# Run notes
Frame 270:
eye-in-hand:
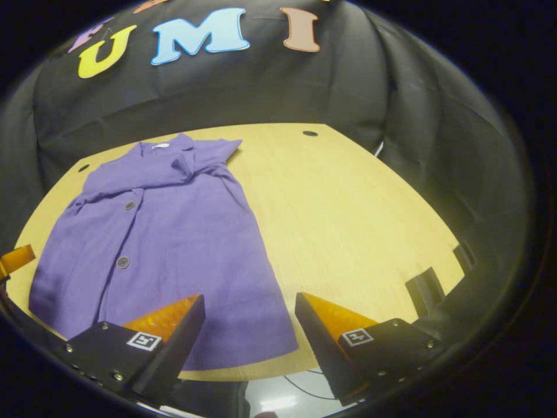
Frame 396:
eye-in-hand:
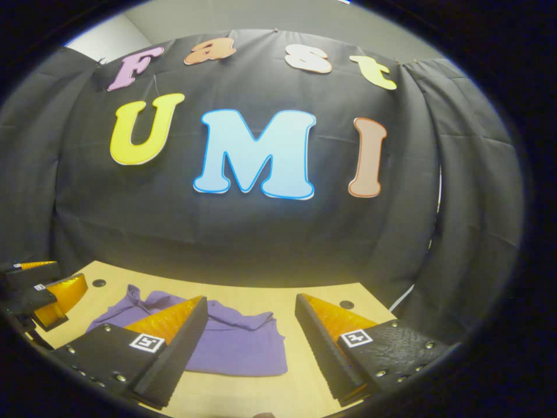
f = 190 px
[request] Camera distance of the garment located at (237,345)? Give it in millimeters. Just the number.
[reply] 287
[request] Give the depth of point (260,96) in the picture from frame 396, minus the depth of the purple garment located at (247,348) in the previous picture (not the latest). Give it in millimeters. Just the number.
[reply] 351
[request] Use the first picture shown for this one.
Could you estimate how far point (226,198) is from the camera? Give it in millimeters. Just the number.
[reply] 292
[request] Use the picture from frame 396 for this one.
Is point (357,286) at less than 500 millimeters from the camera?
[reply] no
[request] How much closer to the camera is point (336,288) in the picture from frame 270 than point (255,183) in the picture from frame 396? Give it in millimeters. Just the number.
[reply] 301
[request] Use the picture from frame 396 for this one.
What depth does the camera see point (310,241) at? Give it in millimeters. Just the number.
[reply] 559
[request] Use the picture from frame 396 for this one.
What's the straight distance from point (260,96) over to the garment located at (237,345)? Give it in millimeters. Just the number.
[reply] 757
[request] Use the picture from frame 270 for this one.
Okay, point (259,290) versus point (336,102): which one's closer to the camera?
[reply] point (259,290)
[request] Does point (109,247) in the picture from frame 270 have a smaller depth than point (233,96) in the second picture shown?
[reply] yes
